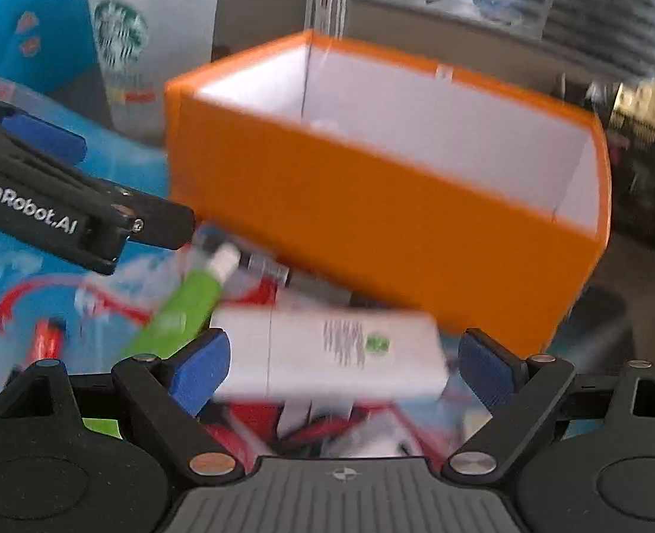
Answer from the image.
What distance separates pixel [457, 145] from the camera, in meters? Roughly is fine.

0.39 m

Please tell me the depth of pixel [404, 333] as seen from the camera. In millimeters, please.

245 mm

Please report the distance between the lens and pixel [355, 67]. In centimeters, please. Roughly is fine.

39 cm

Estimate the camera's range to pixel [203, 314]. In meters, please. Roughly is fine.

0.24 m

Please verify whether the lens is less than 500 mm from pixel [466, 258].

yes

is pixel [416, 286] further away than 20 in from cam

no

